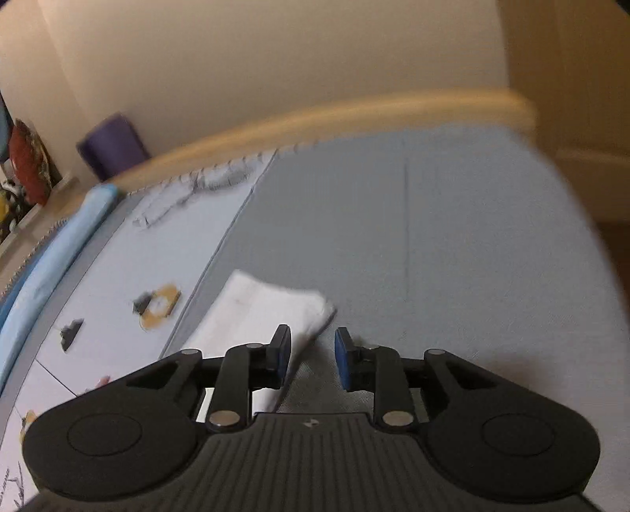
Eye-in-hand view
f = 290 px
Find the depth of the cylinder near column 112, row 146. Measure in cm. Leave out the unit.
88.4
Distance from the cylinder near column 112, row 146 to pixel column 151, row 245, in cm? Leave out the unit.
82.7
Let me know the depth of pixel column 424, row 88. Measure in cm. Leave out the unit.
71.4
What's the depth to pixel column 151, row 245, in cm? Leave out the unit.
40.9
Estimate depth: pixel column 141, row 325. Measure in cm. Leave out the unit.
28.0
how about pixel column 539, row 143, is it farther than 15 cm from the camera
Yep.
